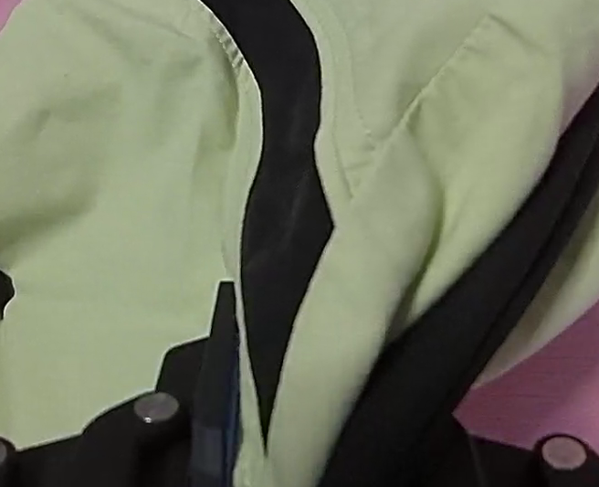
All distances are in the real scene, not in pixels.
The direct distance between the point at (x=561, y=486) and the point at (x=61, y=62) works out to 0.210 m.
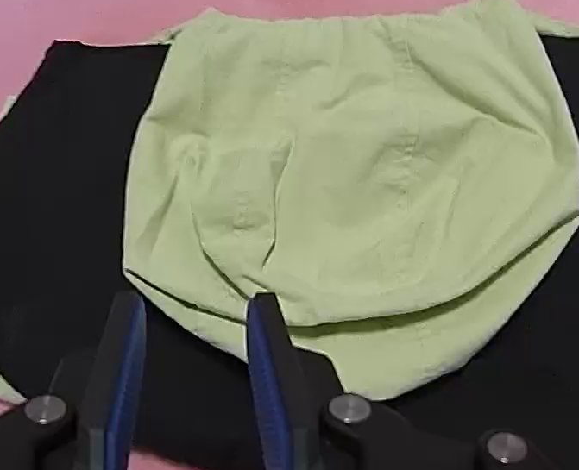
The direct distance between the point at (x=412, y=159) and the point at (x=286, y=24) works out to 0.150 m.
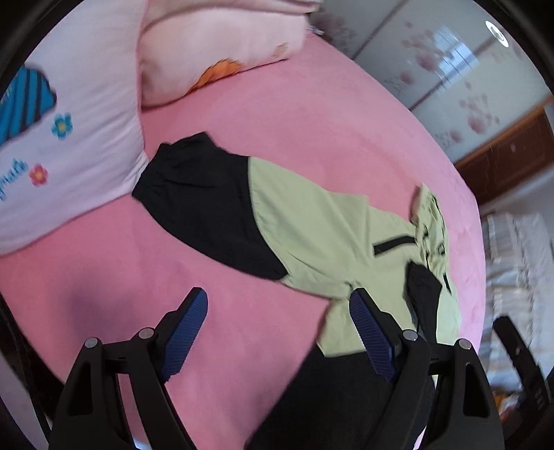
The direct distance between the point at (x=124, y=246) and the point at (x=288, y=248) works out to 0.253 m.
